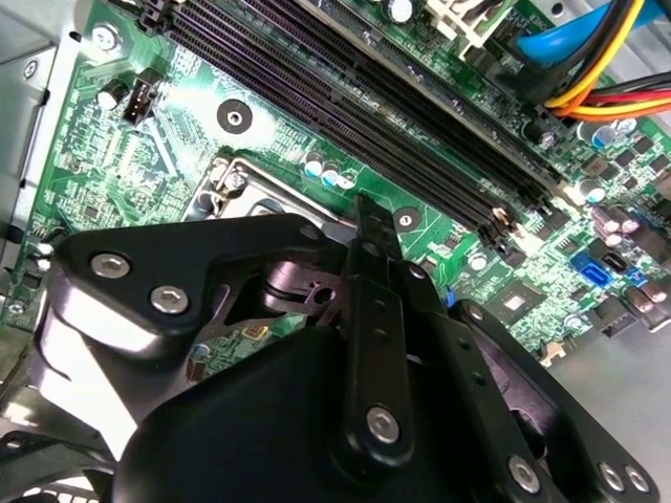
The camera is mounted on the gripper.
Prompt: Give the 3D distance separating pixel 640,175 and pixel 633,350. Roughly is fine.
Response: 9 centimeters

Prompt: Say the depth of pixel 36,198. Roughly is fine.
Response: 16 centimeters

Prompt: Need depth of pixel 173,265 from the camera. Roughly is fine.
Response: 8 centimeters

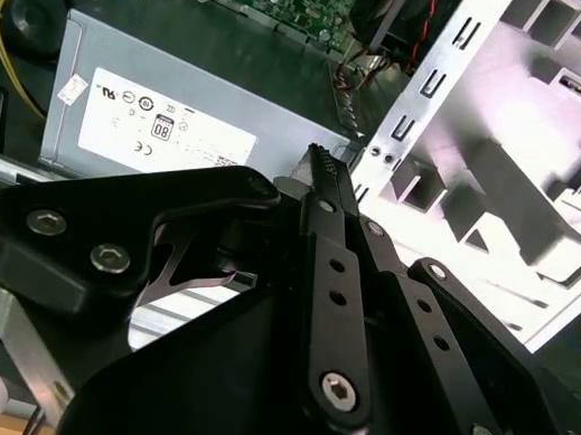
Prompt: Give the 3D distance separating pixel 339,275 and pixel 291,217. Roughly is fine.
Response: 3 centimeters

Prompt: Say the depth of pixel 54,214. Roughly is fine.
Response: 8 centimeters

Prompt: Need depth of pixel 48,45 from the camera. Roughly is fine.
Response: 33 centimeters

